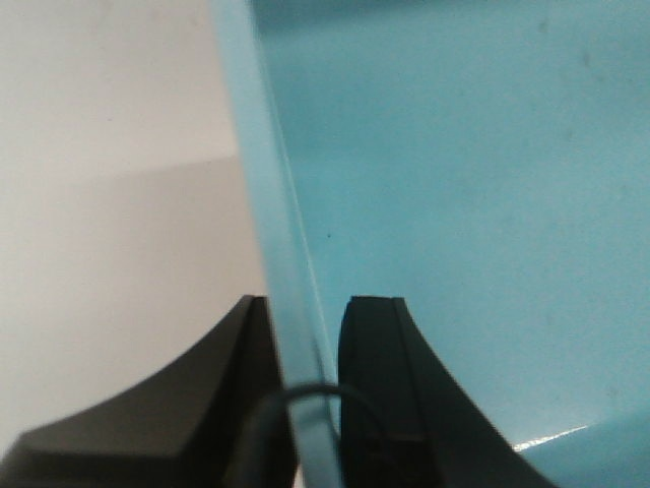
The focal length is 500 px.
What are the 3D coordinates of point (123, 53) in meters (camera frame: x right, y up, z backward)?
(-0.098, 0.087, -0.260)

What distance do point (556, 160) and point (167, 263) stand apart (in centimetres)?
19.3

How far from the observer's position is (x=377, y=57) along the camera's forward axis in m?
0.18

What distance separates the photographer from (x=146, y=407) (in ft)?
0.23

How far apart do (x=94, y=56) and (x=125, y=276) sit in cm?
11.4

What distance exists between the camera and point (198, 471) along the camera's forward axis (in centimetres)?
6.1

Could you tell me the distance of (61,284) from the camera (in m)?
0.25

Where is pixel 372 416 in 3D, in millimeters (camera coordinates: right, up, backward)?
(8, -27, -71)

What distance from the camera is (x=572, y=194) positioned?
0.20 m

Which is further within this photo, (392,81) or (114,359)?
(114,359)

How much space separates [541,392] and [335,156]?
0.12 meters

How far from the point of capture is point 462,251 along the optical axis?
193mm

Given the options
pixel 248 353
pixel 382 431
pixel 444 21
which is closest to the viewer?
pixel 382 431

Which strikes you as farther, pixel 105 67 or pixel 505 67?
pixel 105 67

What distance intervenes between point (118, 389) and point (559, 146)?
243mm

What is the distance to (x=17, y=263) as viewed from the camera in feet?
0.80

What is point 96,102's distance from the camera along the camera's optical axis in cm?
26.1

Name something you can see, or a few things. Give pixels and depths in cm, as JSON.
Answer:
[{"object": "light blue tub", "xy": [457, 203], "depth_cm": 19.3}]
